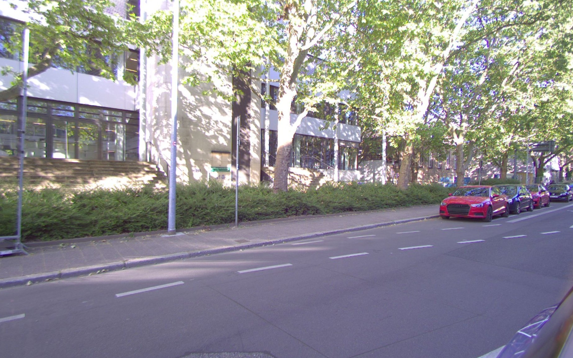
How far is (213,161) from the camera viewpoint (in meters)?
17.7

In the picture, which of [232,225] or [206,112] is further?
[206,112]

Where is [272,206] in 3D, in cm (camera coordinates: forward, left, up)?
(1058, 49, -90)

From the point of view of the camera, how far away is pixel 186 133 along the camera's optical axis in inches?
654

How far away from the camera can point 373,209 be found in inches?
560

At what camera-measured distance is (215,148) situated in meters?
17.8

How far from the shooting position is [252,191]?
36.1 ft

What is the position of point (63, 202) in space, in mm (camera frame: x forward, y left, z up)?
(7142, 5238, -542)

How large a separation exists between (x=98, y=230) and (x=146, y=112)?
38.9 feet

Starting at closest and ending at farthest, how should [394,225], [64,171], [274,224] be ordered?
1. [274,224]
2. [394,225]
3. [64,171]

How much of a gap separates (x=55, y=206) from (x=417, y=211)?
1387cm

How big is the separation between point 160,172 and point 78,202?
8.91m

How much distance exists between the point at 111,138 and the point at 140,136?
315 inches

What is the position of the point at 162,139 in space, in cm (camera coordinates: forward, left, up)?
(1638, 662, 202)

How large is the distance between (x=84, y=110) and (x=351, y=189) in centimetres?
1758

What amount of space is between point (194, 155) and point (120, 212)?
9.76 metres

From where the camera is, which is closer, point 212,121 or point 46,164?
point 46,164

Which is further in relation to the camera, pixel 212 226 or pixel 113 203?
pixel 212 226

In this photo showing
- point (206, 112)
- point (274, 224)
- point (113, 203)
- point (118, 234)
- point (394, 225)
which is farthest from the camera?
point (206, 112)

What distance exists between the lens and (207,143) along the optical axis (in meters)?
17.5

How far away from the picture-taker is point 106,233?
7.14 metres

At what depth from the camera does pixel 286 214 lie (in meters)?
10.8

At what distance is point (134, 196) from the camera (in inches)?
349
